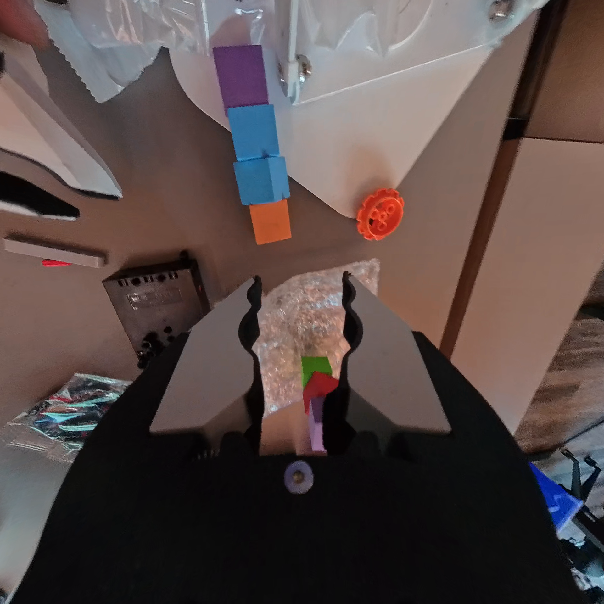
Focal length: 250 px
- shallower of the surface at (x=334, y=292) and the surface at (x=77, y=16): The surface at (x=77, y=16).
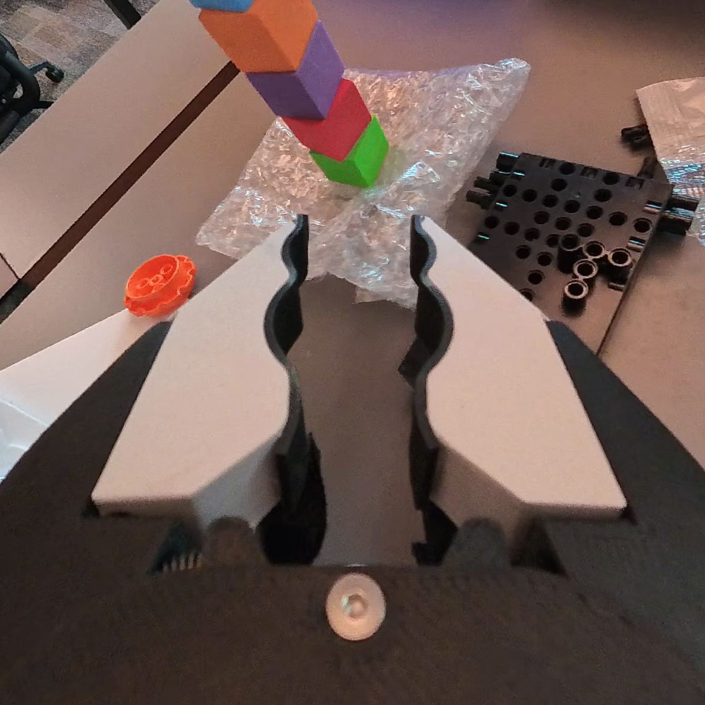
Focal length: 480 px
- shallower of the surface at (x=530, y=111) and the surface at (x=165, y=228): The surface at (x=530, y=111).
